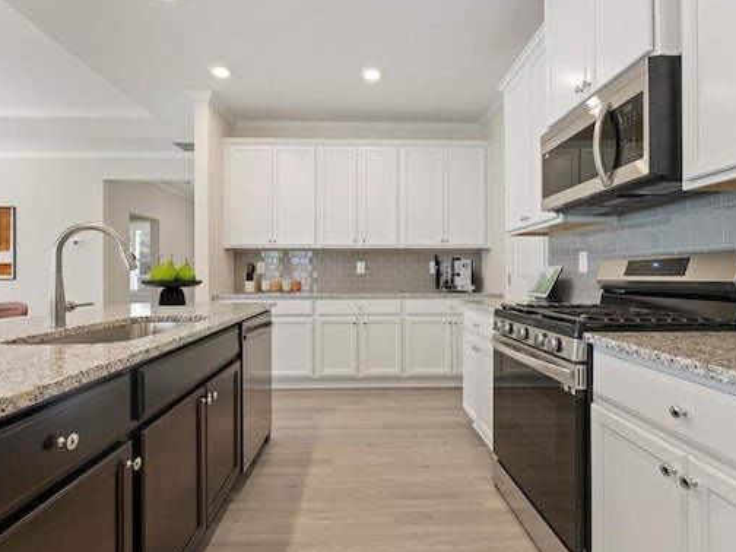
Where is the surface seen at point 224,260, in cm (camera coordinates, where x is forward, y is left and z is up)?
(455, 144, 15)

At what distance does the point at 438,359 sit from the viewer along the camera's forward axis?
14.4ft

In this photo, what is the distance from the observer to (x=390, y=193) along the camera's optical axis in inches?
182

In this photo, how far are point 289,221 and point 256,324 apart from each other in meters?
2.10

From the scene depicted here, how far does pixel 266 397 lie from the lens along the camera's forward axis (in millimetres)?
2890

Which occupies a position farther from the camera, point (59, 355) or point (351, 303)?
point (351, 303)

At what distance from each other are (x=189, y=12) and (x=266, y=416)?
8.48ft

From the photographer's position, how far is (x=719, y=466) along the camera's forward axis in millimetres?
966

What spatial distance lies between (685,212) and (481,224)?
275cm

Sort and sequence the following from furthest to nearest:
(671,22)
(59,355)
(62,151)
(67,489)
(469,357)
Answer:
(62,151)
(469,357)
(671,22)
(59,355)
(67,489)

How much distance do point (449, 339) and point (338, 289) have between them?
4.34 ft

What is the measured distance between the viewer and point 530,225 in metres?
2.85

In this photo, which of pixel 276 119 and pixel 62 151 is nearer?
pixel 276 119

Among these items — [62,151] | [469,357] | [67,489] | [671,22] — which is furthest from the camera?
[62,151]

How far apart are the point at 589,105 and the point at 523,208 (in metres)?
0.99

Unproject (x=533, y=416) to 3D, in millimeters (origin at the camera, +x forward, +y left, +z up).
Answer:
(1841, -671, -570)

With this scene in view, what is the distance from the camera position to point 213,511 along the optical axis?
1.90 metres

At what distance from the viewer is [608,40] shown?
1831mm

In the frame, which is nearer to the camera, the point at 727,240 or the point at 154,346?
the point at 154,346

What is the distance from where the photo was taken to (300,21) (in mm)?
2930

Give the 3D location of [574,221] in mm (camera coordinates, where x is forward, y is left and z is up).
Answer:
(2483, -1132, 300)

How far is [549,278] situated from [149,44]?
10.7 ft

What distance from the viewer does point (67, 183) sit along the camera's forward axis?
6535 mm
